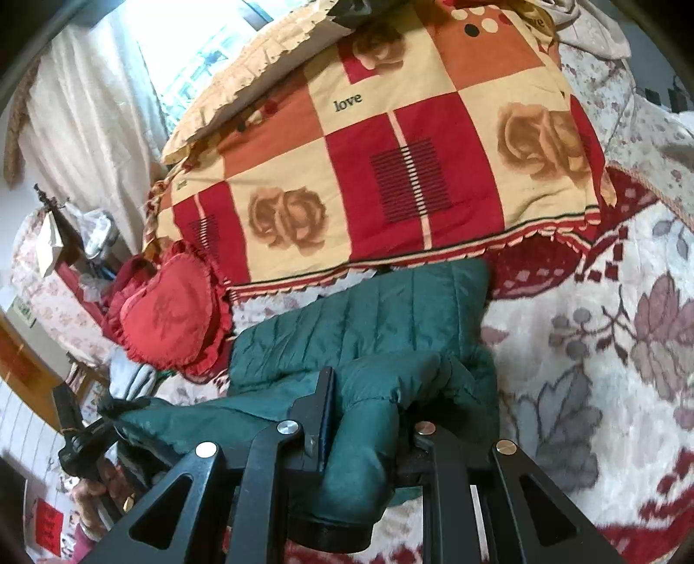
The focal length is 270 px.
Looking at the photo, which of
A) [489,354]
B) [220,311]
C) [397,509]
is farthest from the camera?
[220,311]

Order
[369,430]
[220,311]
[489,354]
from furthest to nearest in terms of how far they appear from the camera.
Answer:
[220,311] > [489,354] > [369,430]

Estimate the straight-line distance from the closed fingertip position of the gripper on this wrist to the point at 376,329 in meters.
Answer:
0.192

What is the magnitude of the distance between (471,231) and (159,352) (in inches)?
32.33

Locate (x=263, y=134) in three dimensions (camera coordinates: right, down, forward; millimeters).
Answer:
(-183, -368, 460)

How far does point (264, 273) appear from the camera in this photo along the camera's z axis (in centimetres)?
59.1

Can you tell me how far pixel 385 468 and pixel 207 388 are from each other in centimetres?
70.3

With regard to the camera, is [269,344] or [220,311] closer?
[269,344]

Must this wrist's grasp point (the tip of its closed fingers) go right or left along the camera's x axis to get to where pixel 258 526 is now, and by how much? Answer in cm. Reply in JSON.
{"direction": "left", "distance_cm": 2.1}

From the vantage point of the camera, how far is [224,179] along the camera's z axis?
1.765 ft

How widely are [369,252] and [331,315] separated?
6.14 inches

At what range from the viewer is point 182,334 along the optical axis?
2.078 ft

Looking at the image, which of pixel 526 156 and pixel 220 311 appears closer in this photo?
pixel 526 156

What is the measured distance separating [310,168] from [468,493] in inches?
21.22

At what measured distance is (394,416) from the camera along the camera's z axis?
0.086 metres

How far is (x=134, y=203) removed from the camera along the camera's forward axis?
72.4 cm

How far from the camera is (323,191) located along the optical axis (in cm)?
48.2

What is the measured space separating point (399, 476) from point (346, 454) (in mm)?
18

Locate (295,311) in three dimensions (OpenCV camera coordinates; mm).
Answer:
(-92, 6, 453)

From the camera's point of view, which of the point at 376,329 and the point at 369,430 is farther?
the point at 376,329

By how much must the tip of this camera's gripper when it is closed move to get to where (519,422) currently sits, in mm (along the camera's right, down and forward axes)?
(161, 73, 72)

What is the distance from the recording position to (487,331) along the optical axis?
300 millimetres

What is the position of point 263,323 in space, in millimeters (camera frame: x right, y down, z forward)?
(-157, 29, 468)

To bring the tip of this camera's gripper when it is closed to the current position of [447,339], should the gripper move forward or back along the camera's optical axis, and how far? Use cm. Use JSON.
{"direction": "forward", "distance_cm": 13.1}

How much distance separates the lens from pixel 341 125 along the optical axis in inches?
16.32

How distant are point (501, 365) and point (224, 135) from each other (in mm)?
681

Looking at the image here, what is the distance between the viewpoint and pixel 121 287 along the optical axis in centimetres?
65.3
